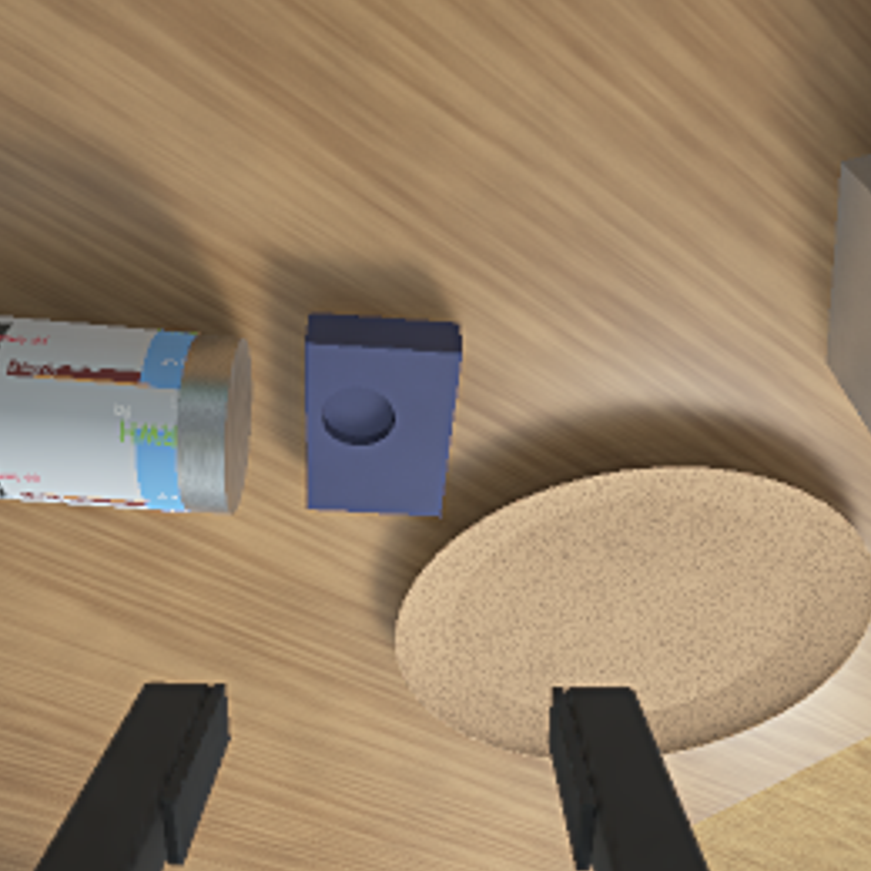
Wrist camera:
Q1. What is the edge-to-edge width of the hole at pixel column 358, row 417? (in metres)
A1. Roughly 0.027 m.

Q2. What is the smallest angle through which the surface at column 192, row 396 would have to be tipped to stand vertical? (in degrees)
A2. Roughly 35°.

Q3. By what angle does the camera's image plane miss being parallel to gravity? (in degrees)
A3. Roughly 51°.

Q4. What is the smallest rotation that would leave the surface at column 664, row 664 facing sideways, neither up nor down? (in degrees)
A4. Roughly 90°.

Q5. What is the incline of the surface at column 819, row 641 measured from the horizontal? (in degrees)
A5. Roughly 22°.

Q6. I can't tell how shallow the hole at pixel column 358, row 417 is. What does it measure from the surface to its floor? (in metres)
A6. Roughly 0.005 m.

